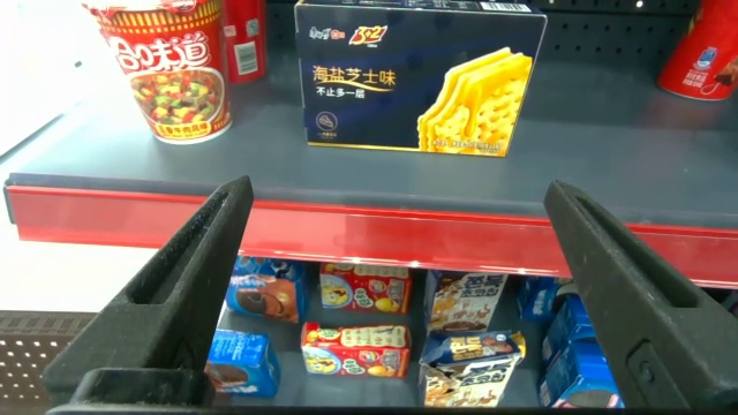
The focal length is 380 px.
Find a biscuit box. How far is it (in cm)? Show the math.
Location: (416, 65)
Opposite edges: (300, 68), (527, 81)
Apparent size = √((527 - 300)² + (81 - 68)²) = 227 px
Physical size ≈ 15.0 cm
Distance from the camera = focal length · physical size / apparent size = 380 · 15.0 / 227 = 25.1 cm
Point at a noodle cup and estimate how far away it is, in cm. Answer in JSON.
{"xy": [163, 34], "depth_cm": 23.6}
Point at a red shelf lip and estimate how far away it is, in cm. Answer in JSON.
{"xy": [462, 241], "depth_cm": 23.9}
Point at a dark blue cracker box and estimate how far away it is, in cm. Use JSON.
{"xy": [242, 368], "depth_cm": 47.9}
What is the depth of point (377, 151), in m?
0.282
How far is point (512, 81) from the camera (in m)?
0.243
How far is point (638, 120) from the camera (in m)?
0.337
